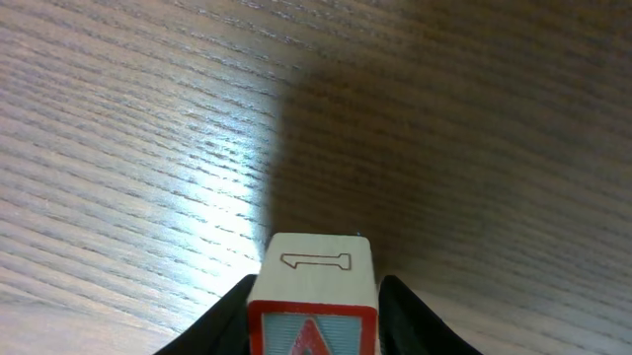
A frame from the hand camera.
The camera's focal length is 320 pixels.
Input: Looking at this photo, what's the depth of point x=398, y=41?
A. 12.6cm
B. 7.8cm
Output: B. 7.8cm
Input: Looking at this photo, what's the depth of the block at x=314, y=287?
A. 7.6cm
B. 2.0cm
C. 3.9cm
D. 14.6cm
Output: A. 7.6cm
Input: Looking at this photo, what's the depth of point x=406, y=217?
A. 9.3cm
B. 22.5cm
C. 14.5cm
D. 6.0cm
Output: A. 9.3cm
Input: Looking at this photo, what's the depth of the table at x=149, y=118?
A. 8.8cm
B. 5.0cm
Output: A. 8.8cm
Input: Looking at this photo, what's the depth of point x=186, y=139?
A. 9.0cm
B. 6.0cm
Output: A. 9.0cm
